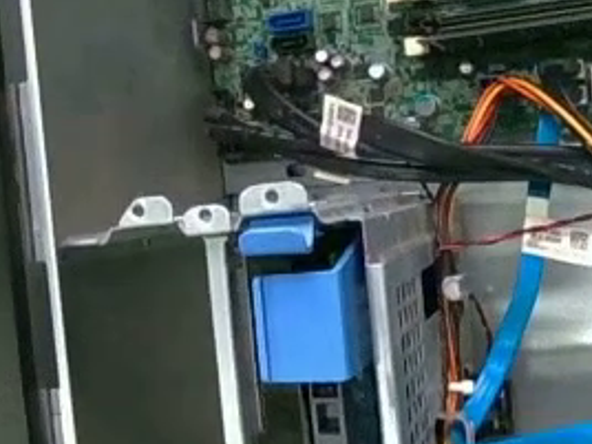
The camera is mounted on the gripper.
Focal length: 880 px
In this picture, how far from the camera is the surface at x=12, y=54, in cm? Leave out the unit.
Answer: 21.9
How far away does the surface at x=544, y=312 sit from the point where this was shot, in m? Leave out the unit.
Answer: 0.345
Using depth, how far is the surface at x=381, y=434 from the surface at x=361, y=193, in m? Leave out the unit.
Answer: 0.079
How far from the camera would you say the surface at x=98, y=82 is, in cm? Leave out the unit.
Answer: 26.4
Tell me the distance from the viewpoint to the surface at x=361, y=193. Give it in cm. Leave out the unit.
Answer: 26.8
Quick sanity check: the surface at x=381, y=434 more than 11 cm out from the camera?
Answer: yes
